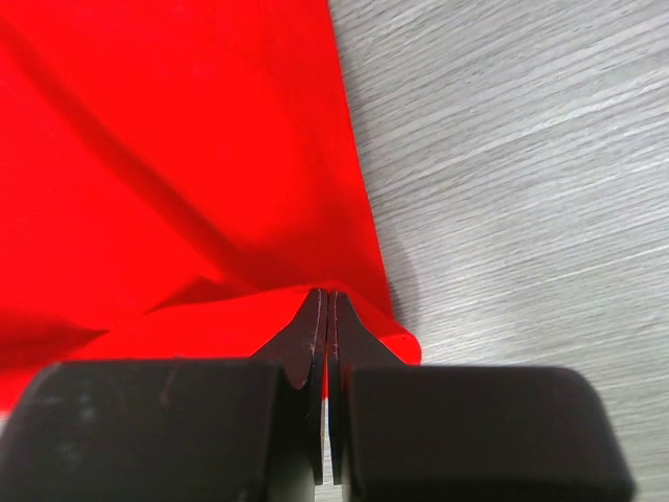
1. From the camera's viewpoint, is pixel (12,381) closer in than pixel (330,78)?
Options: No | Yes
No
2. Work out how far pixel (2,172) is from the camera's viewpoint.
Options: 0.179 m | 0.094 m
0.179 m
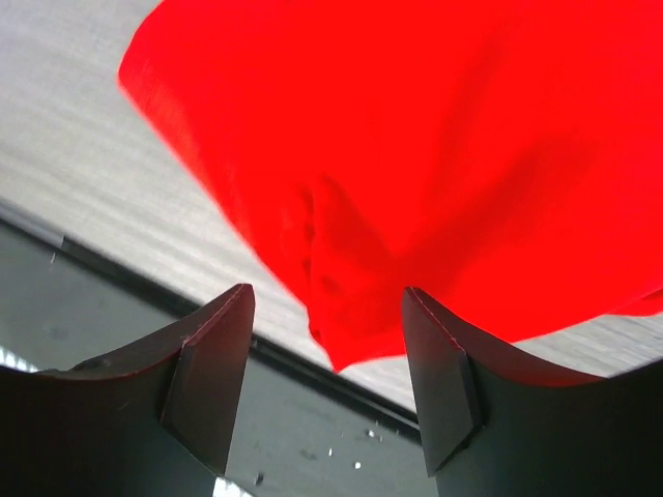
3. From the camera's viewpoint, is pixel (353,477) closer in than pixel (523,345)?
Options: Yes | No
No
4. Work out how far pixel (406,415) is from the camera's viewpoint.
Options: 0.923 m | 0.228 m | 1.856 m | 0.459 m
0.228 m
